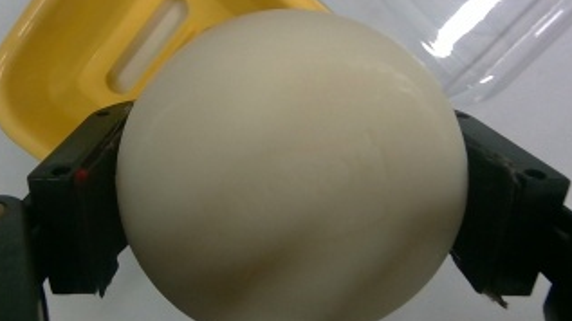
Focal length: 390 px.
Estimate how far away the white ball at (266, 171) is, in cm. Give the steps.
True size ~ 6.5 cm
Edges: (118, 171), (464, 171)
Size in the image = 464 - 118 = 346 px
Depth = focal length * true size / size in the image = 390 * 6.5 / 346 = 7.3 cm
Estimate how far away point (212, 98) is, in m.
0.067
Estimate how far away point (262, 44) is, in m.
0.068
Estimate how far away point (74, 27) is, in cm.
12.9
